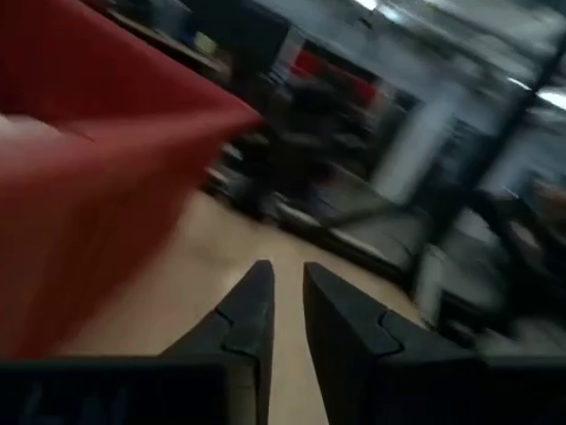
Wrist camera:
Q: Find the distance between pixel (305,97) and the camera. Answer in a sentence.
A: Pixel (305,97) lies at roughly 22.5 inches from the camera.
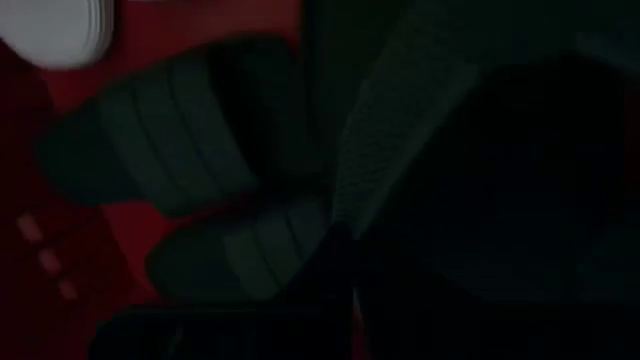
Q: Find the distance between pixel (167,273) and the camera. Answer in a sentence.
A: Pixel (167,273) lies at roughly 9.6 inches from the camera.
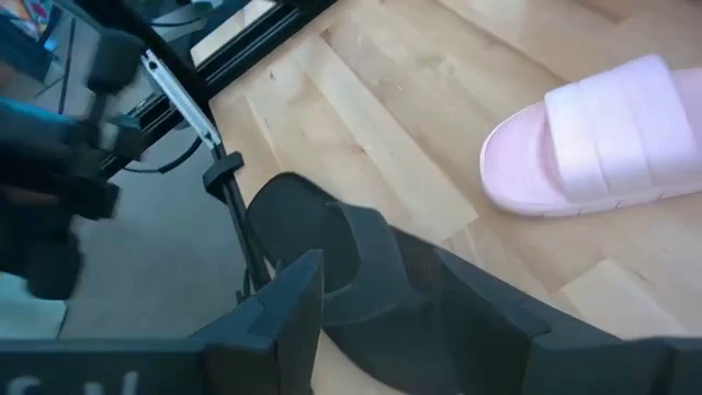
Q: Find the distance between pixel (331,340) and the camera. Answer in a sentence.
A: Pixel (331,340) lies at roughly 11.1 inches from the camera.
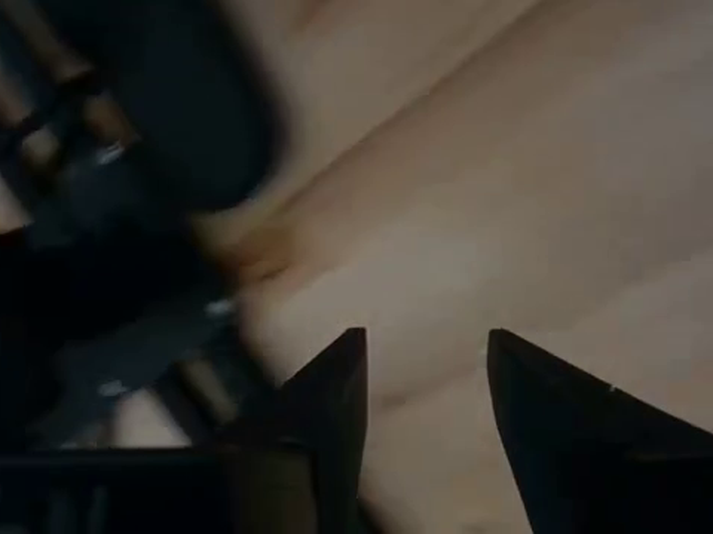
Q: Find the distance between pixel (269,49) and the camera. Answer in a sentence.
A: Pixel (269,49) lies at roughly 10.3 inches from the camera.
